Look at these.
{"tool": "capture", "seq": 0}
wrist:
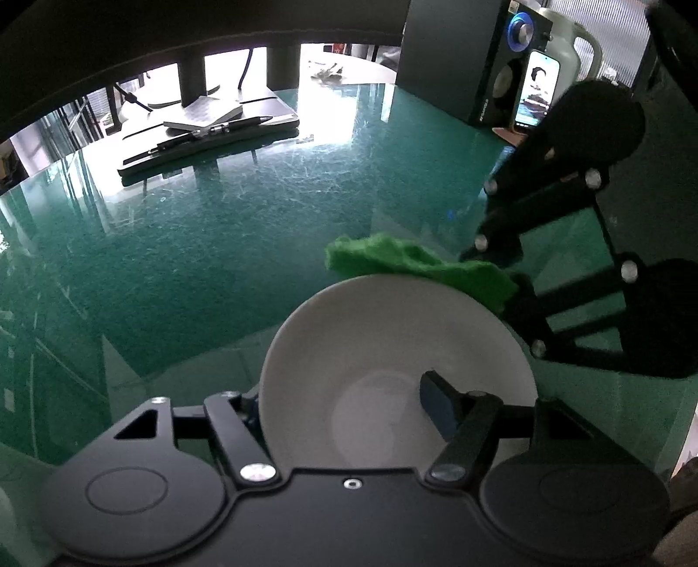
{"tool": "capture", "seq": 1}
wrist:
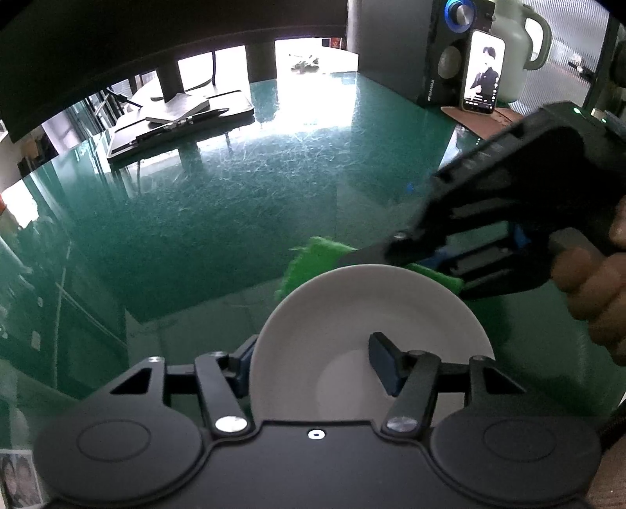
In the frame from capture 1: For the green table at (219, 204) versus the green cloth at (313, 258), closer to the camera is the green cloth.
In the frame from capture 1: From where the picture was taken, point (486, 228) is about 25 cm away.
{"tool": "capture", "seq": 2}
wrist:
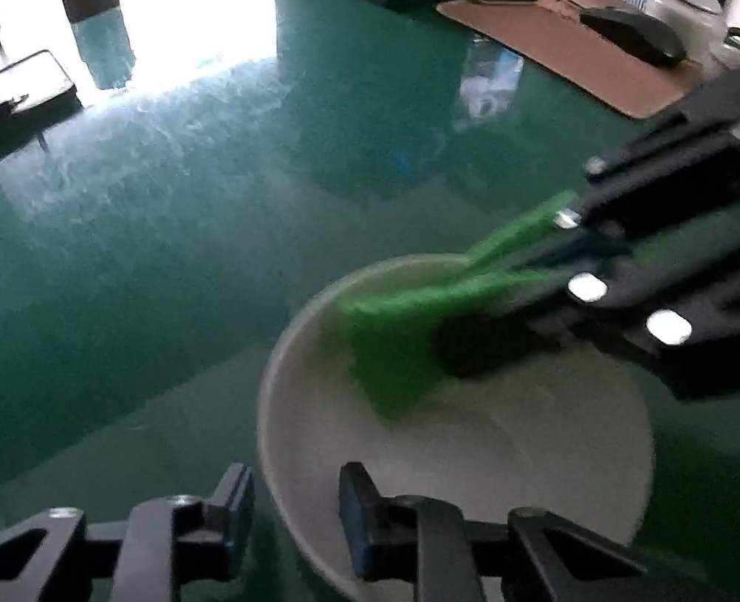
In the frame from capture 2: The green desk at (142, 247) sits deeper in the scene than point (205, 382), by 4 cm.
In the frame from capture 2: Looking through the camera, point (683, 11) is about 42 cm away.
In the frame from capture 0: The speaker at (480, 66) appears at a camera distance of 36 cm.
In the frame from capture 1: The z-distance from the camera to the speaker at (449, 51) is 35 cm.
